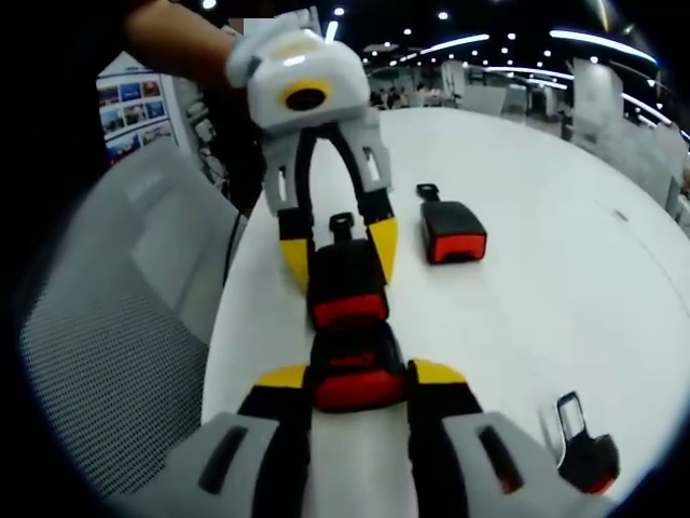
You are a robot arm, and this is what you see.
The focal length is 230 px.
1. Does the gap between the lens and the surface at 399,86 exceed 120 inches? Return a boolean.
true
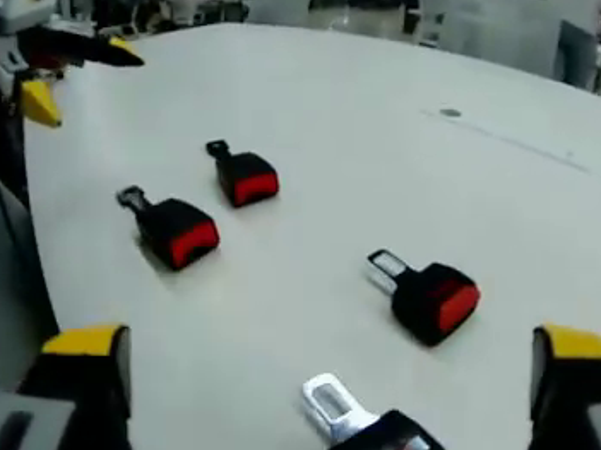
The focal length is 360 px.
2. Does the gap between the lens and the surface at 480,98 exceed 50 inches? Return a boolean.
false
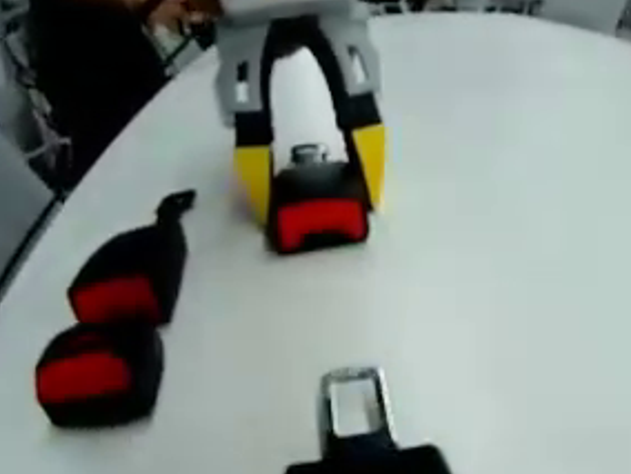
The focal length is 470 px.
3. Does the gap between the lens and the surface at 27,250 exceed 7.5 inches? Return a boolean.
true
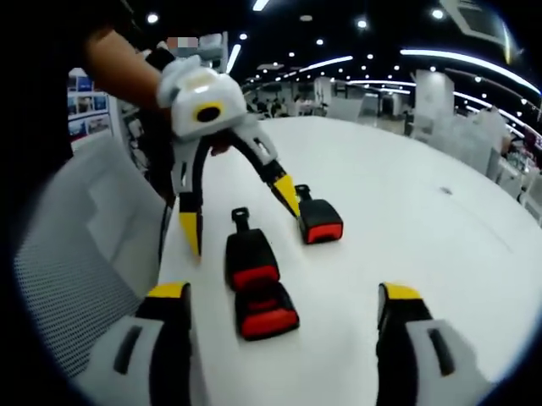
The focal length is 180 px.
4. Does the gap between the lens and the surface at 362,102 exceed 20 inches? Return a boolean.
true
